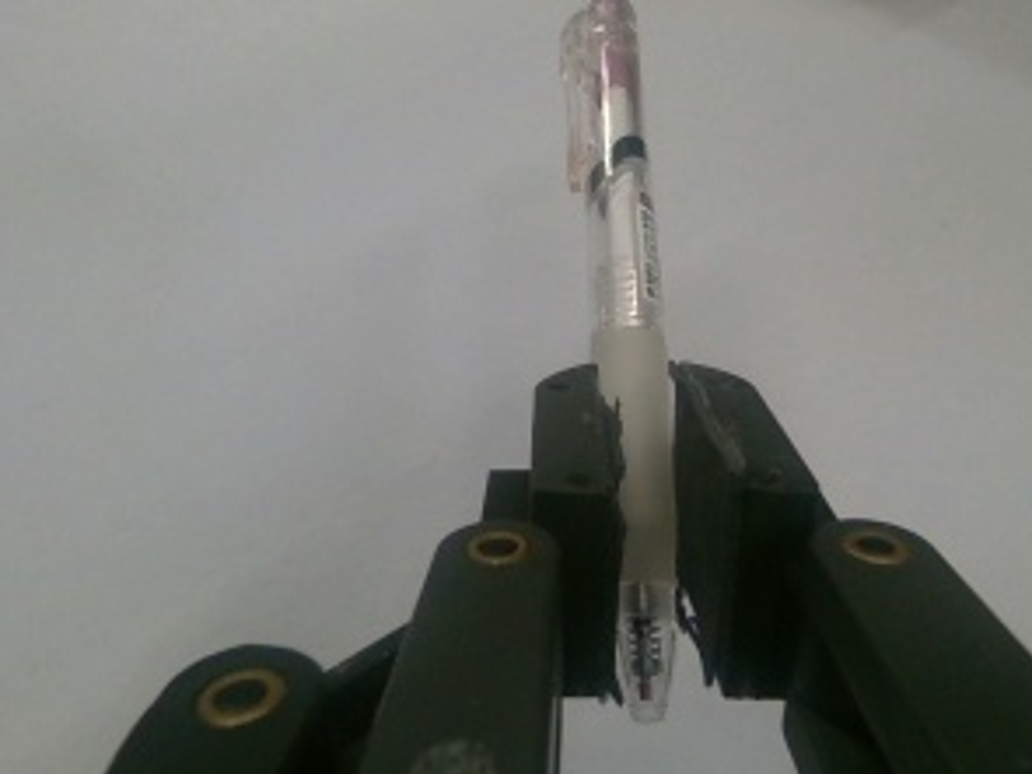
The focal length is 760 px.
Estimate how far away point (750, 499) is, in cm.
7.8
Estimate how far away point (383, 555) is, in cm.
17.2
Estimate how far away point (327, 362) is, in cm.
20.6
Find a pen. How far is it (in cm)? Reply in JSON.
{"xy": [624, 379], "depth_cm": 10.2}
